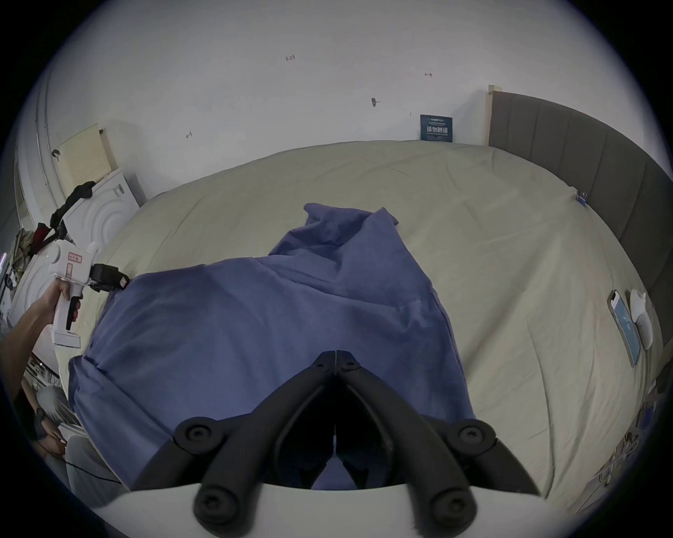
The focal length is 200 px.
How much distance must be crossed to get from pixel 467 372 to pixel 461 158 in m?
0.596

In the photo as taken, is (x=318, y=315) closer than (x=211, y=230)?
Yes

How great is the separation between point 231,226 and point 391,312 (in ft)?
1.042

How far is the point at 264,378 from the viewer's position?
0.149 meters

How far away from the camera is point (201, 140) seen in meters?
0.763

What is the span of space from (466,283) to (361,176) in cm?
32.3

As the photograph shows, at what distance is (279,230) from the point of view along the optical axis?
297mm

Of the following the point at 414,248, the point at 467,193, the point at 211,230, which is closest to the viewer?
the point at 414,248

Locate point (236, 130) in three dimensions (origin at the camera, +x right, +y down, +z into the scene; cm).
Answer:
(-49.8, -69.2, 75.5)

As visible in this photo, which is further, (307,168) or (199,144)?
(199,144)

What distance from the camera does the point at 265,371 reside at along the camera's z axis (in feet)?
0.501

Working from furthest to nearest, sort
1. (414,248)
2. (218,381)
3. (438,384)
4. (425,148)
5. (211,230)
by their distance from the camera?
(425,148)
(211,230)
(414,248)
(218,381)
(438,384)

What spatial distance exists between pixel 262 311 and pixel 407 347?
14.0 cm

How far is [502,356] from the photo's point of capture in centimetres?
12.6

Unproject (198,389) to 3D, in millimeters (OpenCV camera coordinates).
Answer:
(-131, 115, 137)

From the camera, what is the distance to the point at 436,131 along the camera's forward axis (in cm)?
74.6

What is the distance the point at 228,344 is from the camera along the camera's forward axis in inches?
6.66

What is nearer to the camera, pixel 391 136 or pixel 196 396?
pixel 196 396

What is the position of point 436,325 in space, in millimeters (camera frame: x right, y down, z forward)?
(87, 48, 154)

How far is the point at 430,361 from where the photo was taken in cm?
13.7

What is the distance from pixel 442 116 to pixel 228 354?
1154 mm

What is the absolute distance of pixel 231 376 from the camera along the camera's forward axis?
149 mm

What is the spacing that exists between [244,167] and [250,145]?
0.230 meters
